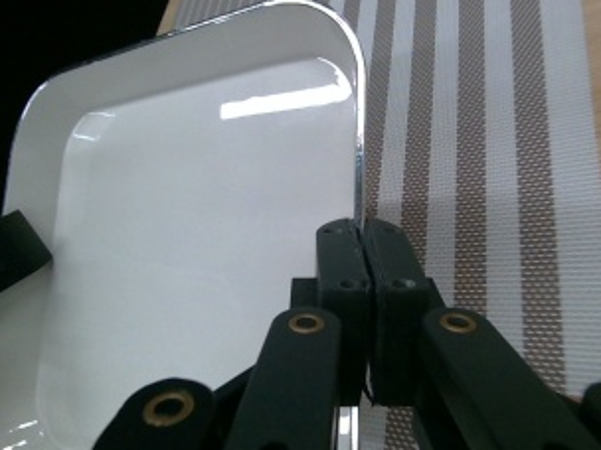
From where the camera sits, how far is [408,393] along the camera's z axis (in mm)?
77

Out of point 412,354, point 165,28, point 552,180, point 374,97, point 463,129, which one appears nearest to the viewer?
point 412,354

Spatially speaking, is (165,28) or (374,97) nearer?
(374,97)

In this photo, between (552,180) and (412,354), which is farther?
(552,180)

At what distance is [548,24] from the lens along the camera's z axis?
6.71 inches

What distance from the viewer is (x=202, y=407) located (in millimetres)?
54

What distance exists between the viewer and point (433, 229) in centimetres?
16.6

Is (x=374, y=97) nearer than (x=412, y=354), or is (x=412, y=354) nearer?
(x=412, y=354)

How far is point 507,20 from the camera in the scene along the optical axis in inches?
7.20

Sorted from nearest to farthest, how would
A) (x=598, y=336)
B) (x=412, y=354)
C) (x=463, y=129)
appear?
(x=412, y=354), (x=598, y=336), (x=463, y=129)

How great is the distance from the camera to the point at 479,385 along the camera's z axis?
0.180 feet

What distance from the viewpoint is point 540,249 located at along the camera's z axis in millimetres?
141

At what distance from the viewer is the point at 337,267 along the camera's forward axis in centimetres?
8.3

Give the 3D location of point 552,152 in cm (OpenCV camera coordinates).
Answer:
(9.1, -2.6, 15.0)

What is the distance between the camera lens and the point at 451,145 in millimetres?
176

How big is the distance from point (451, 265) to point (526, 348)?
0.124ft

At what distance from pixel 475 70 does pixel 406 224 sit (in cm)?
7.5

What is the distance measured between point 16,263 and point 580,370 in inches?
7.78

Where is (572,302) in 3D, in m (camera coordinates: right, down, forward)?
(0.085, 0.024, 0.130)

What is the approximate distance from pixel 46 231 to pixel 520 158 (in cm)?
19.5

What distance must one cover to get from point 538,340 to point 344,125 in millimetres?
92

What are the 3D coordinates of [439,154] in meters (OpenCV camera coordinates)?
(0.058, -0.029, 0.177)

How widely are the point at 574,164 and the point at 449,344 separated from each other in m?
0.115
